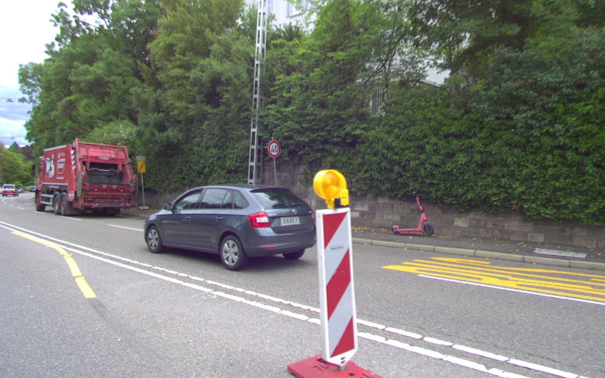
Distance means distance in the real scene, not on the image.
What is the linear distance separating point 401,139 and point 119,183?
46.0ft

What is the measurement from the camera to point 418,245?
983 cm

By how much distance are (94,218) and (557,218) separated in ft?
60.3

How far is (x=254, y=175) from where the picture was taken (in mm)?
16195

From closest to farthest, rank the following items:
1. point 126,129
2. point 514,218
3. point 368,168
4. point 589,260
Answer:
point 589,260 < point 514,218 < point 368,168 < point 126,129

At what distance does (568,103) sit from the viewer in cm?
858

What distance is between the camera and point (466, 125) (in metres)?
9.93

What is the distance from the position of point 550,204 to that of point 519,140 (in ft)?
5.03

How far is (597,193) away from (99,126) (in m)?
27.0

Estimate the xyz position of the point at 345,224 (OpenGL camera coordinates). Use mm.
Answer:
(686, -544, -6444)

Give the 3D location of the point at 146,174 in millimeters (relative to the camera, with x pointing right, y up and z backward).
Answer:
(-8708, 805, -22146)

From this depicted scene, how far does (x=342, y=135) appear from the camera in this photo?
12.7m

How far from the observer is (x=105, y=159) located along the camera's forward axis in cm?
1832

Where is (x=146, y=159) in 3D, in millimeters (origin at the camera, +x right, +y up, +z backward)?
(-8709, 1630, -22118)

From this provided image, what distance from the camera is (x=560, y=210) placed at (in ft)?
29.7

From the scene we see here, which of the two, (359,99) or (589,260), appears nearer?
(589,260)

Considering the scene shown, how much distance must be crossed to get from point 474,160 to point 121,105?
29.2 m

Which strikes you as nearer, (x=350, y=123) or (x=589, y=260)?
(x=589, y=260)

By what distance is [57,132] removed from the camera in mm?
33988

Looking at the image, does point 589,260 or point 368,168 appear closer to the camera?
point 589,260

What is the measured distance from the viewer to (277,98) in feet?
49.7

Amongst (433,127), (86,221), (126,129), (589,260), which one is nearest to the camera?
(589,260)

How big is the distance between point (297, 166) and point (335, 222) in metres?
8.49
